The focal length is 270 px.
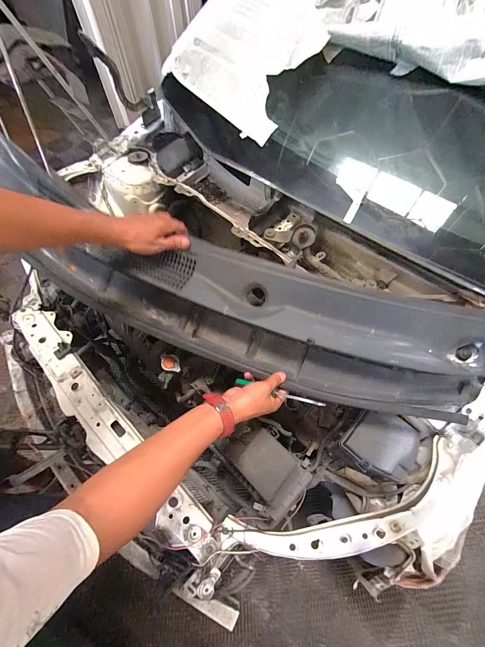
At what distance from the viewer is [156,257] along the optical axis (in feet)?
1.946

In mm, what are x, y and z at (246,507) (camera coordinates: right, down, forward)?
(16, 487, 653)

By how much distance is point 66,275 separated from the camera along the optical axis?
26.67 inches

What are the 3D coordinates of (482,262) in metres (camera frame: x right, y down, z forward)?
(0.521, -0.125, 0.545)

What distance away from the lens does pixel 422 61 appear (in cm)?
62.3

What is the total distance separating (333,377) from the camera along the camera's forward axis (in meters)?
0.529

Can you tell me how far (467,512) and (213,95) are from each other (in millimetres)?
1260

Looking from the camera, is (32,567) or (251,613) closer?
(32,567)

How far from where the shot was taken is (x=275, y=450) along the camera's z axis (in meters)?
0.534

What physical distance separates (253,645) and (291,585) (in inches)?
9.30

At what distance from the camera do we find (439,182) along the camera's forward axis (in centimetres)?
123.5

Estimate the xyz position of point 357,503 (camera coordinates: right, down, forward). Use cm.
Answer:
(29.4, 45.6, 60.1)

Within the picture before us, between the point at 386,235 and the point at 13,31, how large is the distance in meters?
2.034

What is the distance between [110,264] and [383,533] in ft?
2.506

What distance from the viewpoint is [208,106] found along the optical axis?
0.857 m

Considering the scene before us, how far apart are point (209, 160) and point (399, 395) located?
909 millimetres

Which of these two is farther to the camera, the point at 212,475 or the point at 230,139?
the point at 212,475

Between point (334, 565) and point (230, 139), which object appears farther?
point (334, 565)

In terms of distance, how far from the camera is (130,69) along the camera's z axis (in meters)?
2.204

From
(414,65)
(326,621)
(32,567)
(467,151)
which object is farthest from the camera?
(326,621)

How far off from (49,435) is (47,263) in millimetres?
403

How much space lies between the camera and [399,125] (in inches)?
30.22

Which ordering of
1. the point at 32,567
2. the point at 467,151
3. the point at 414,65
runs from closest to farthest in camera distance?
the point at 32,567
the point at 414,65
the point at 467,151
